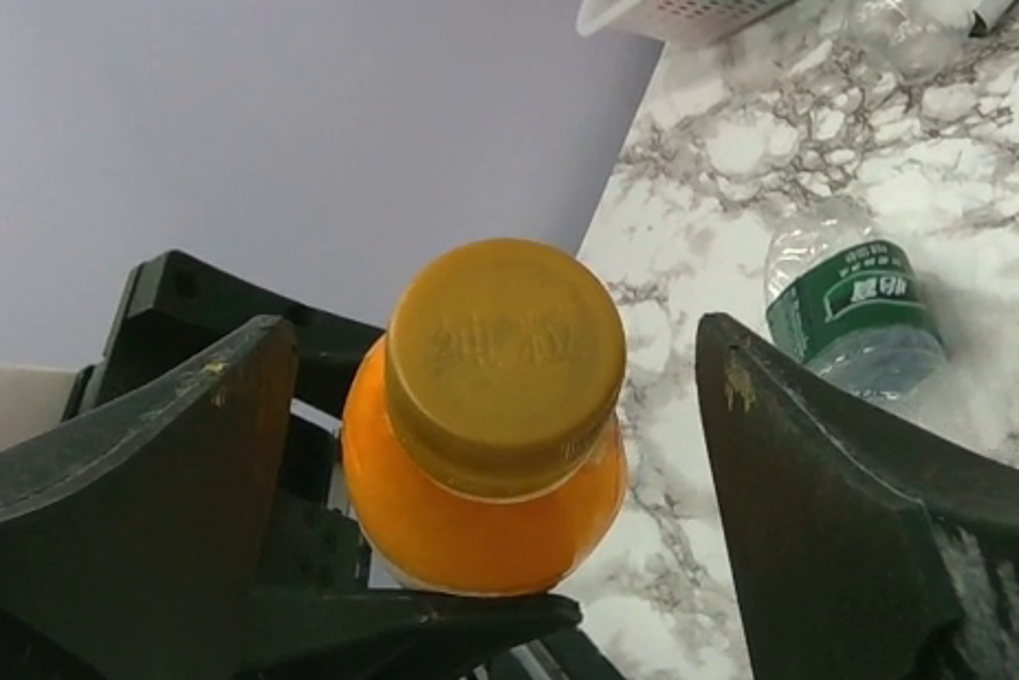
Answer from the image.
0.02 meters: is the cap at (x=505, y=340) wider than that?
A) No
B) Yes
Answer:
B
I'm trying to figure out if the orange bottle or the green label is closer to the camera. Which?
A) the green label
B) the orange bottle
Answer:
B
